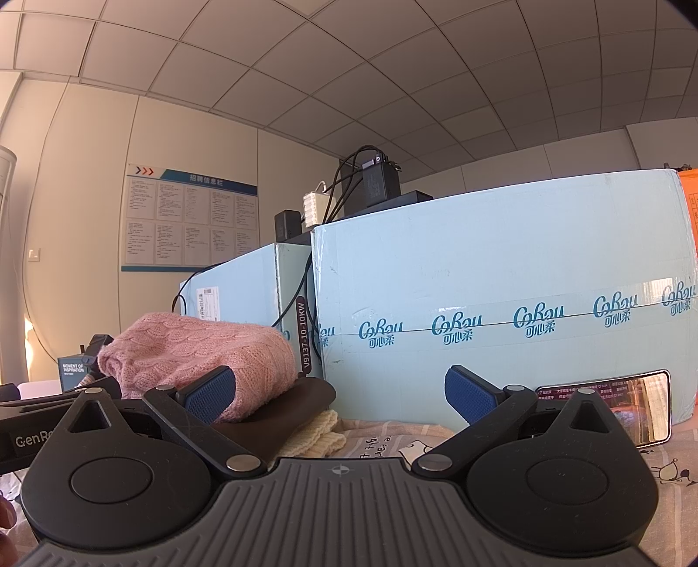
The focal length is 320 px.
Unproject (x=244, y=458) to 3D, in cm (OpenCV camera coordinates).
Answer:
(-2.0, 3.6, 6.1)

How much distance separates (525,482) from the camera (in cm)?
4.7

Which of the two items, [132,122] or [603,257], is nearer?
[603,257]

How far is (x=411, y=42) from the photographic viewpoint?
172.4 centimetres

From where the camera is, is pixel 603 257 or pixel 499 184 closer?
pixel 603 257

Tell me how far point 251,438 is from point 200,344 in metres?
0.123

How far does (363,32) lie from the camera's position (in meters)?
1.636

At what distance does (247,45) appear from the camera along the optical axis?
1641 mm

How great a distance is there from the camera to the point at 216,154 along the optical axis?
2.398 meters

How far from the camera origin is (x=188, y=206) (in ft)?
7.231

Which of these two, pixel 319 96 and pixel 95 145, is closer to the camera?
pixel 95 145

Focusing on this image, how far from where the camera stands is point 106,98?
164.8 centimetres

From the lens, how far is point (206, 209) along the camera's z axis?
7.589ft

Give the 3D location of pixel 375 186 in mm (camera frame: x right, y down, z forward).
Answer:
(53, -146, 441)

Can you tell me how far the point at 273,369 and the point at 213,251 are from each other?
2.262m

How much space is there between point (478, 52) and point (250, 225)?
2.302 meters

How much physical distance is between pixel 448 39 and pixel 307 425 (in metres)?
2.431
